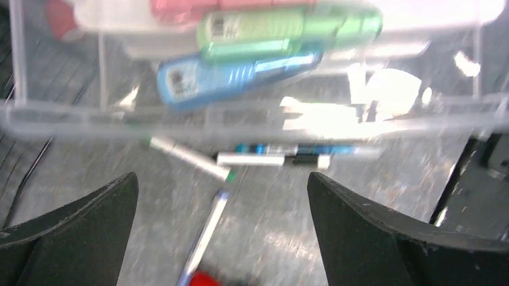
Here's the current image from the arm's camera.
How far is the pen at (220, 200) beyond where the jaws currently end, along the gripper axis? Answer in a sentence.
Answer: Along where the gripper points, the separation between its tips and the pen at (220, 200) is 0.065 metres.
